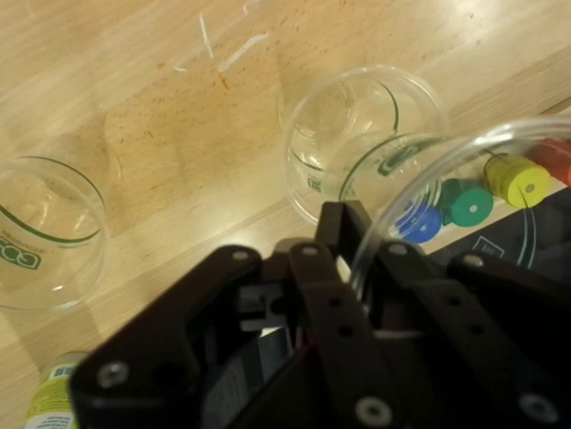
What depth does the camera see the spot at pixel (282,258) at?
It's about 5.1 inches away.
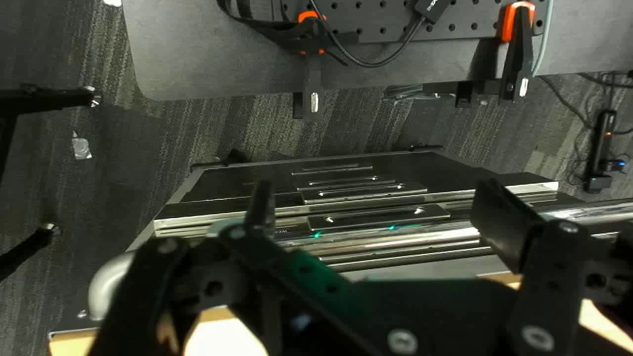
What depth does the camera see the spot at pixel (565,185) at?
It's about 55.6 inches away.
